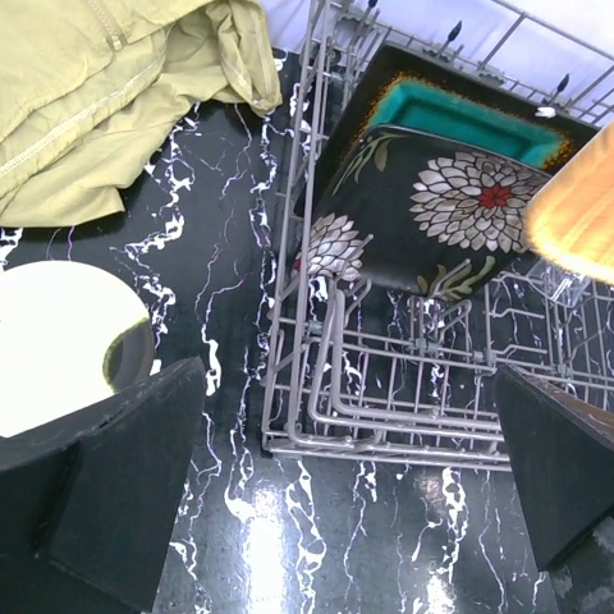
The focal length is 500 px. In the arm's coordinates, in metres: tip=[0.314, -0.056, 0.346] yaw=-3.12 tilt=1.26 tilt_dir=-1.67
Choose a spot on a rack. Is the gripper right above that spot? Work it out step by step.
Rack: at (377, 374)
Where the gripper would land: (213, 459)
Gap right in the picture ~ 0.157 m
Gap up in the picture ~ 0.095 m
Picture right, in the arm's axes = (cos(yaw), sin(yaw)) = (cos(-3.12), sin(-3.12)) = (-1.000, -0.022)
Picture up, in the arm's axes = (-sin(yaw), cos(yaw)) = (0.022, -1.000)
Move = gap right * picture right + gap up * picture up = 0.157 * (-1.000, -0.022) + 0.095 * (0.022, -1.000) = (-0.155, -0.098) m
New position = tip + move = (0.314, -0.056) + (-0.155, -0.098) = (0.159, -0.154) m
Distance to move = sqrt((-0.155)**2 + (-0.098)**2) = 0.183 m
Lined up (within 0.02 m)? 0.183 >= 0.02, so no
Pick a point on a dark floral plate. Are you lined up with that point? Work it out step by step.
Dark floral plate: at (421, 211)
Where the gripper would land: (213, 459)
Gap right in the picture ~ 0.131 m
Gap up in the picture ~ 0.199 m
Picture right, in the arm's axes = (cos(yaw), sin(yaw)) = (cos(-3.12), sin(-3.12)) = (-1.000, -0.022)
Picture up, in the arm's axes = (-sin(yaw), cos(yaw)) = (0.022, -1.000)
Move = gap right * picture right + gap up * picture up = 0.131 * (-1.000, -0.022) + 0.199 * (0.022, -1.000) = (-0.127, -0.202) m
New position = tip + move = (0.314, -0.056) + (-0.127, -0.202) = (0.187, -0.258) m
Distance to move = sqrt((-0.127)**2 + (-0.202)**2) = 0.239 m
Lined up (within 0.02 m)? 0.239 >= 0.02, so no
